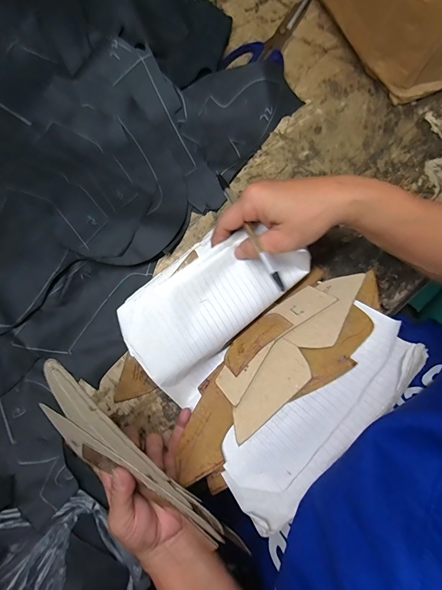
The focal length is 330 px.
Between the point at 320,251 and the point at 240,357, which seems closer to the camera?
the point at 240,357

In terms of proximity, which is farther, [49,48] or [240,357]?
[49,48]

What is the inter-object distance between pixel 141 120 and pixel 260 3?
0.245 metres

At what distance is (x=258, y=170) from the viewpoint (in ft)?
1.336

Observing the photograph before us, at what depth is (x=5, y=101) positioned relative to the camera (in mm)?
399

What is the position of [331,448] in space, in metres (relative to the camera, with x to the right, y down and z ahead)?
(0.090, 0.124, 0.264)

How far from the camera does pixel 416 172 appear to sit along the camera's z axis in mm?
405

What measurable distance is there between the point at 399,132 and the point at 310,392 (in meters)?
0.350

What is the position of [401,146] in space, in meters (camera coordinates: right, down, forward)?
(0.228, -0.187, 0.411)

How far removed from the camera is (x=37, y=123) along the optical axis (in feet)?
1.300

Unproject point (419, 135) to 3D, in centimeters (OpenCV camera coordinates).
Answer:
(25.2, -20.3, 41.4)

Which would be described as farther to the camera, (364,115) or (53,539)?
(364,115)

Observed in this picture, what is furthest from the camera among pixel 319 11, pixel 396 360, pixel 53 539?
pixel 319 11

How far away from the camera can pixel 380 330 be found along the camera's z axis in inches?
11.78

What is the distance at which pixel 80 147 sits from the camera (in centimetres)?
39.5

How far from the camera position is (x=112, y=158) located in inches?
15.62

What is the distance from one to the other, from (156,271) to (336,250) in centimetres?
21.4

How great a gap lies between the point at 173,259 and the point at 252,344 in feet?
0.459

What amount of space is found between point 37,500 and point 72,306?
19.1cm

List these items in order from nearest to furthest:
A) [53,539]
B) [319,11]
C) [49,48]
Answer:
[53,539] → [49,48] → [319,11]

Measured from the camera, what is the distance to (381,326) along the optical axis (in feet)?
0.987

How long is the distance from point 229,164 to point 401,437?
33.5cm

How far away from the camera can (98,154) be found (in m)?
0.397
